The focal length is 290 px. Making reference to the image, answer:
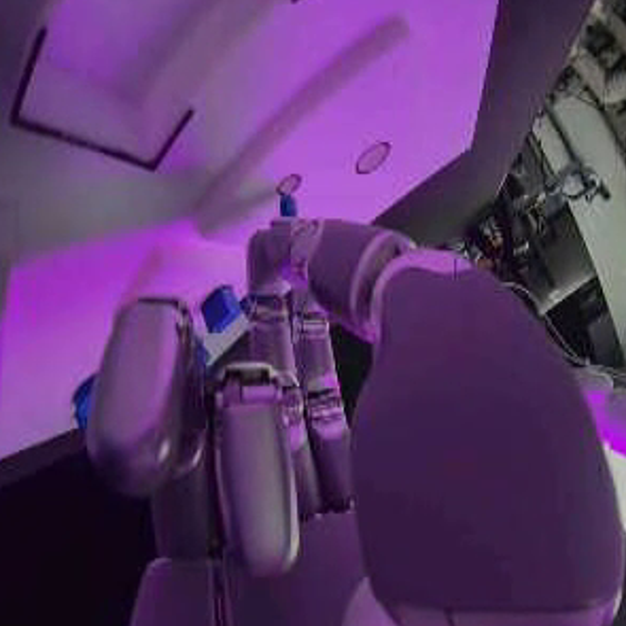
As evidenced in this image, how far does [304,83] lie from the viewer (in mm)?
93

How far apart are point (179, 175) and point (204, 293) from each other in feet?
0.29

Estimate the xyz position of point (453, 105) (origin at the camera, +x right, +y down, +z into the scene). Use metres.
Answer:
(0.082, -0.107, 0.147)

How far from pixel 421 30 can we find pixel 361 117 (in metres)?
0.04

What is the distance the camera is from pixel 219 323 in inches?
7.04

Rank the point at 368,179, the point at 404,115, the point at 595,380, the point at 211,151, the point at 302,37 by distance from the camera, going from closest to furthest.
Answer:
1. the point at 302,37
2. the point at 211,151
3. the point at 404,115
4. the point at 368,179
5. the point at 595,380

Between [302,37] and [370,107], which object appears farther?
[370,107]

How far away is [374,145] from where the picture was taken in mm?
144

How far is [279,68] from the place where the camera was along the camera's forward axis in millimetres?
83

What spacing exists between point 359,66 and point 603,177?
2915 millimetres

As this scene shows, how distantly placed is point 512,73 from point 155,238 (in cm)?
22.6

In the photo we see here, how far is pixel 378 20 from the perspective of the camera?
0.265ft

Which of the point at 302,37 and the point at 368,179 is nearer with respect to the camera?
the point at 302,37

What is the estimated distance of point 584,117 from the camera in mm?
1516

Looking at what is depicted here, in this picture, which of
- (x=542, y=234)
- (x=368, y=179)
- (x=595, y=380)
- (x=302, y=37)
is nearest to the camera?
(x=302, y=37)

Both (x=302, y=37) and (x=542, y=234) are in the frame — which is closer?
(x=302, y=37)

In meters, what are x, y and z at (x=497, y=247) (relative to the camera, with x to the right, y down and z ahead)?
(0.401, -0.125, 0.537)

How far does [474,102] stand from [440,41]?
7.9 centimetres

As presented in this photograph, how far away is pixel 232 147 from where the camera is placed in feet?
0.34

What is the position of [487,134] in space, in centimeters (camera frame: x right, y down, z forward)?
(15.1, -13.5, 21.0)

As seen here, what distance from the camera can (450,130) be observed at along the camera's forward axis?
0.17m

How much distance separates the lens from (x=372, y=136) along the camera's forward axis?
0.14 meters

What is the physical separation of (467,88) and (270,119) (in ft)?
0.40
